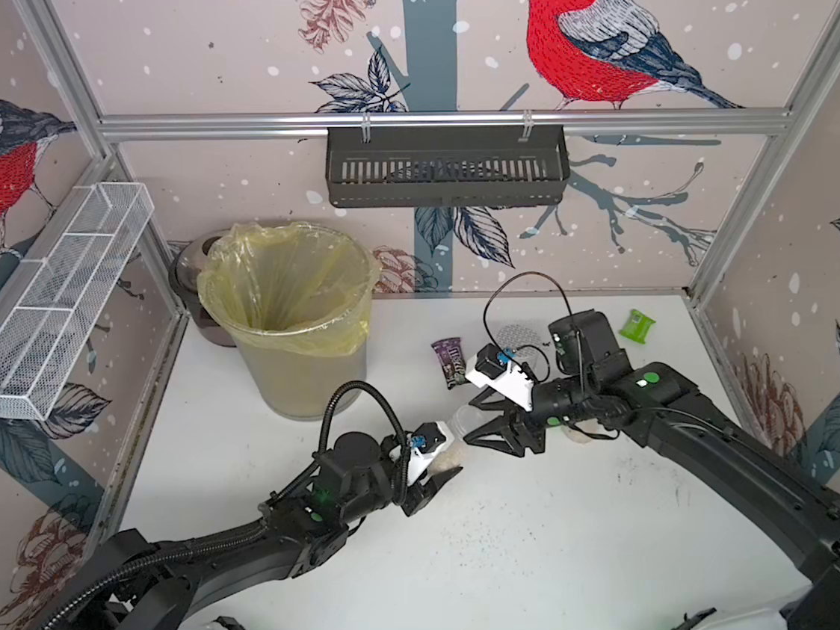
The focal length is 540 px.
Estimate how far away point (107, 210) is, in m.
0.945
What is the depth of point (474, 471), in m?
0.965
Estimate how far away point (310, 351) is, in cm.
84.2
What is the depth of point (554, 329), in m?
0.638
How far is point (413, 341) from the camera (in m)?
1.130
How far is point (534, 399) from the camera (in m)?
0.677
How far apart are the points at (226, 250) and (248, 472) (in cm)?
39.4
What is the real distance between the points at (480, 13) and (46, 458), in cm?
97.2
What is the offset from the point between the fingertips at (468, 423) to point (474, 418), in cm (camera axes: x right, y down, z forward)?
1.1, -0.3, 2.2
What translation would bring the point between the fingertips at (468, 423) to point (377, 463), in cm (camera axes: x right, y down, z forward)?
-12.0, 3.3, -10.2
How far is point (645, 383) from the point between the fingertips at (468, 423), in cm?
25.5
